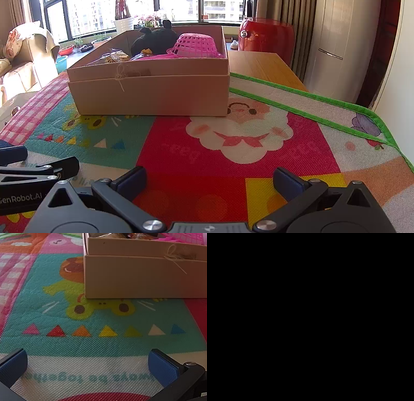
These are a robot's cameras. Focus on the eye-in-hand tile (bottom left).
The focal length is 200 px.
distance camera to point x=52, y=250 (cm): 31.8
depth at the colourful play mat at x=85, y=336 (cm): 18.1
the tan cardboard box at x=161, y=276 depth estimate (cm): 20.8
